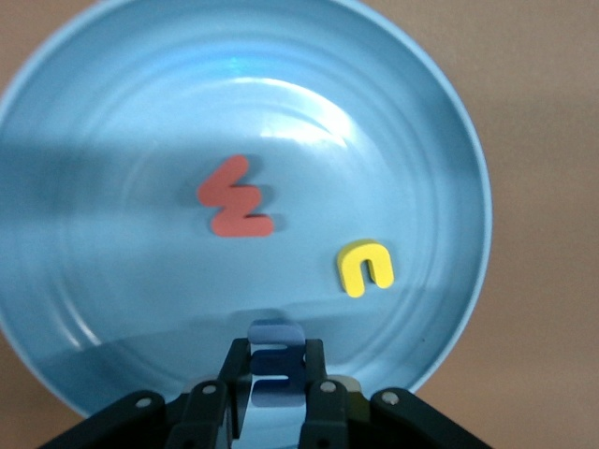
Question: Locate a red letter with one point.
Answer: column 234, row 197

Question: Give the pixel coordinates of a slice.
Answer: no slice visible

